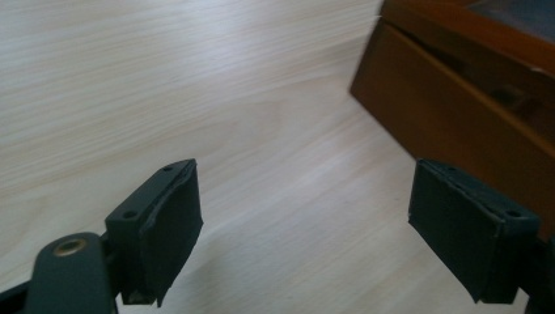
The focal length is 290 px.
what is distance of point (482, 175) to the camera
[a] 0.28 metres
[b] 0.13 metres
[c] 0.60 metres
b
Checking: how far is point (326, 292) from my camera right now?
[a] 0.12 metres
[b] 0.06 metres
a
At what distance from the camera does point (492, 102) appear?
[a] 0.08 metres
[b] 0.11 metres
b
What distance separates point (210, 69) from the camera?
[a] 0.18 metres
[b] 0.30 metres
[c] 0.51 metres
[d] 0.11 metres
a
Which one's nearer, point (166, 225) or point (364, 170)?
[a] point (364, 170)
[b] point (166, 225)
b
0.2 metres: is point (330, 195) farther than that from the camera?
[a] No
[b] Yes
a
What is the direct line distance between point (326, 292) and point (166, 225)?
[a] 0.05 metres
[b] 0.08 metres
b
